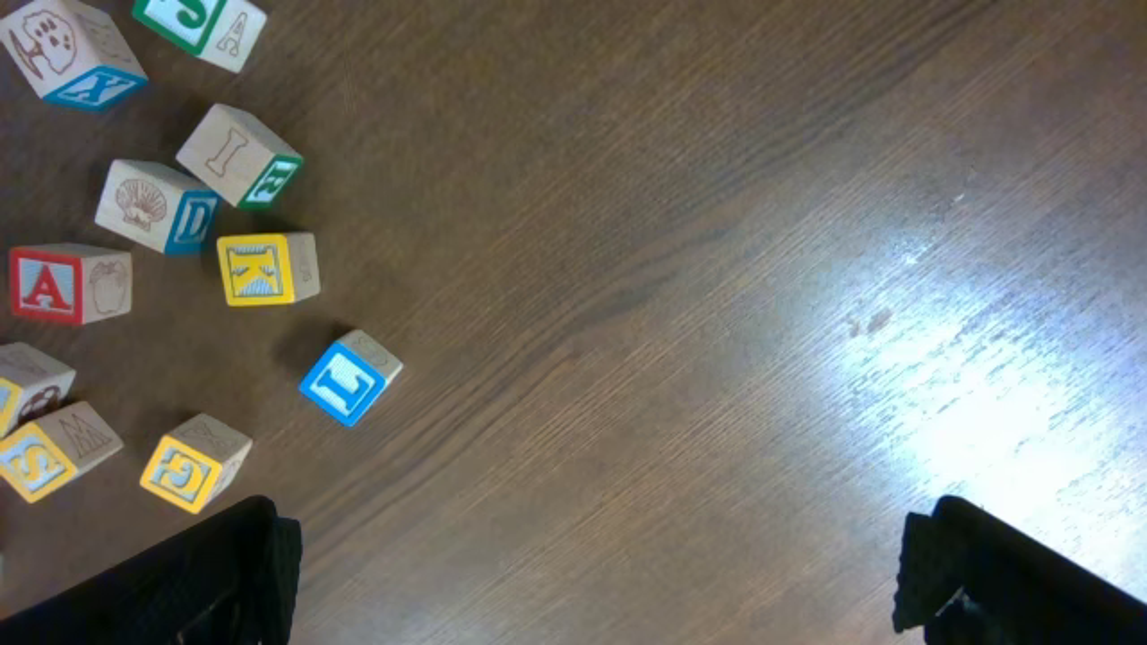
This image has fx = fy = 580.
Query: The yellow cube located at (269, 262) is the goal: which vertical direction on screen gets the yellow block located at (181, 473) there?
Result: up
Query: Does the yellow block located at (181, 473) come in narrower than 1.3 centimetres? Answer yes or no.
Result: no
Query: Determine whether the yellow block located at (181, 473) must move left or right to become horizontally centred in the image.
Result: right
